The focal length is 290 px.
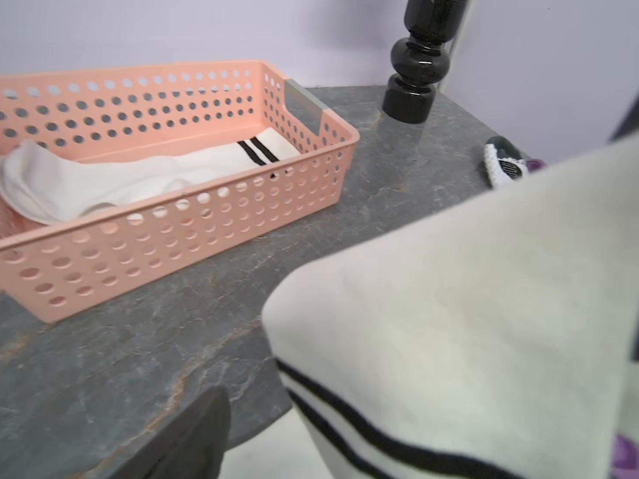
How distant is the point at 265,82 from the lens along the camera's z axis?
0.401 meters

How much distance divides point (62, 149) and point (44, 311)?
199mm

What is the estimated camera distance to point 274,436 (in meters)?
0.197

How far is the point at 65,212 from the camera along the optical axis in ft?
0.950

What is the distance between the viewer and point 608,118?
41.8 centimetres

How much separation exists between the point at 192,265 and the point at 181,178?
10.1 cm

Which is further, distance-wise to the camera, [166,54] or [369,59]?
[369,59]

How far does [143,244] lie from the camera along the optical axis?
0.231 m

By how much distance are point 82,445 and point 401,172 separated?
1.317 ft

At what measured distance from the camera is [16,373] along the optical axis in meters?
0.214

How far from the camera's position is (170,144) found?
0.388 metres

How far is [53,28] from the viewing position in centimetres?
42.8

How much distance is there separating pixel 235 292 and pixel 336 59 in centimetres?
52.4

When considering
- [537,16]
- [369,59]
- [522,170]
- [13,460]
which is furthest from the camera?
[369,59]

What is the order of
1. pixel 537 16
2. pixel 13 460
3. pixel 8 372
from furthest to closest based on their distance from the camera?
pixel 537 16
pixel 8 372
pixel 13 460

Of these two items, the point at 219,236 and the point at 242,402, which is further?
the point at 219,236

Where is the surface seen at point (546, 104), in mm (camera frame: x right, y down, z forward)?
(415, -232, 490)

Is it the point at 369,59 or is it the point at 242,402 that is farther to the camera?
the point at 369,59

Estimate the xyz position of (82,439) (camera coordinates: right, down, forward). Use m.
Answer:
(-0.139, 0.111, 0.193)

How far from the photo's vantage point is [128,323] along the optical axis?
0.241 meters

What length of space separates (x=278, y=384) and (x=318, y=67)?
0.569m

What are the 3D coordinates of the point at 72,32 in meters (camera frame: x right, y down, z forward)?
(-0.330, -0.261, 0.436)

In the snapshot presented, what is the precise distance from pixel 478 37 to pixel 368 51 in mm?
230
